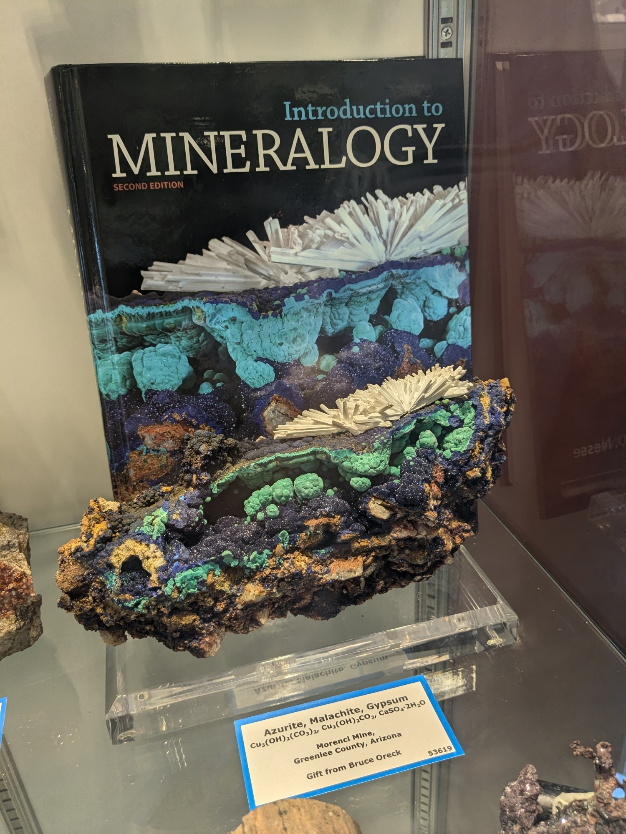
* **larger item between the white label card at pixel (343, 741) and the azurite crystal at pixel (284, 526):** the azurite crystal
* **the clear acrylic stand real-world length:** 8.0 inches
* **the clear acrylic stand z-depth:** 17.2 inches
* **the white label card at pixel (343, 741) depth (from camera):** 15.3 inches
